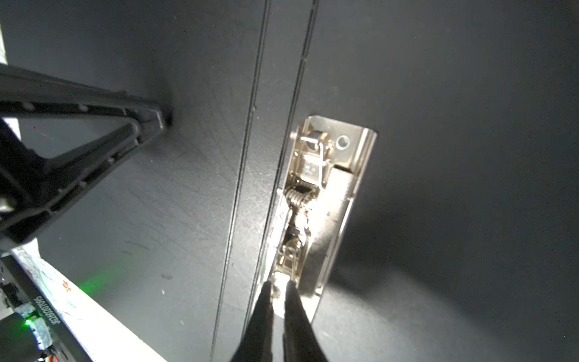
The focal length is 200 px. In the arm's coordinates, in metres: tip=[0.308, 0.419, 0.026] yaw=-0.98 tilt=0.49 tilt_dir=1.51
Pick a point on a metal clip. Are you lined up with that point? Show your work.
Metal clip: pixel (326, 188)
Going straight down, the gripper lands at: (281, 284)
Gap right in the picture: about 0.019 m
Gap up in the picture: about 0.046 m
Picture right, in the arm's axes = (cos(yaw), sin(yaw)) = (cos(-0.98), sin(-0.98)) = (0.557, -0.830)
Picture up, in the arm's axes = (-sin(yaw), cos(yaw)) = (0.830, 0.557)
Move = gap right * picture right + gap up * picture up = 0.019 * (0.557, -0.830) + 0.046 * (0.830, 0.557) = (0.049, 0.010) m
Target = tip + move = (0.308, 0.419) + (0.049, 0.010) = (0.357, 0.429) m
Distance to move = sqrt(0.049^2 + 0.010^2) = 0.050 m
Lined up (within 0.02 m)? 0.050 >= 0.02, so no
